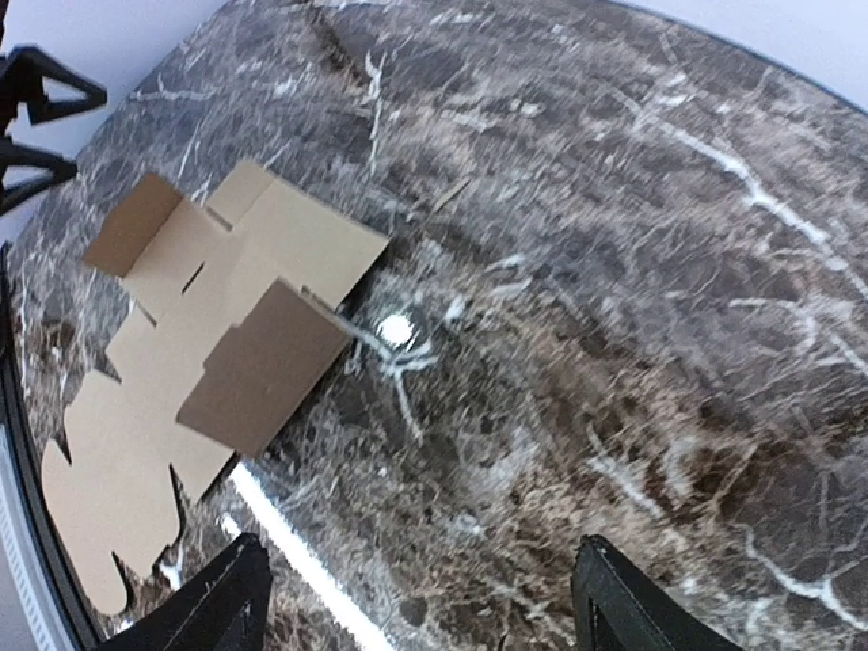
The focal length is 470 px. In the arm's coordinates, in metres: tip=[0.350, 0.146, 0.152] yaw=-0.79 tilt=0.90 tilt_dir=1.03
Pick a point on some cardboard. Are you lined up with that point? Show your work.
Cardboard: at (221, 349)
Where the gripper would land if lowered straight down: (504, 536)
Gap right in the image: about -0.131 m
Gap up in the image: about 0.091 m
Image right, in the arm's axes = (cos(yaw), sin(yaw)) = (cos(-0.79), sin(-0.79)) = (0.704, -0.710)
Image up, in the arm's axes = (-sin(yaw), cos(yaw)) = (0.710, 0.704)
Move = gap right * image right + gap up * image up = -0.131 * (0.704, -0.710) + 0.091 * (0.710, 0.704) = (-0.028, 0.157) m
Goal = tip + move = (0.350, 0.146) + (-0.028, 0.157) = (0.322, 0.303) m
Length of the move = sqrt((-0.028)^2 + 0.157^2) = 0.159 m
Lined up (within 0.02 m)? 0.159 >= 0.02, so no
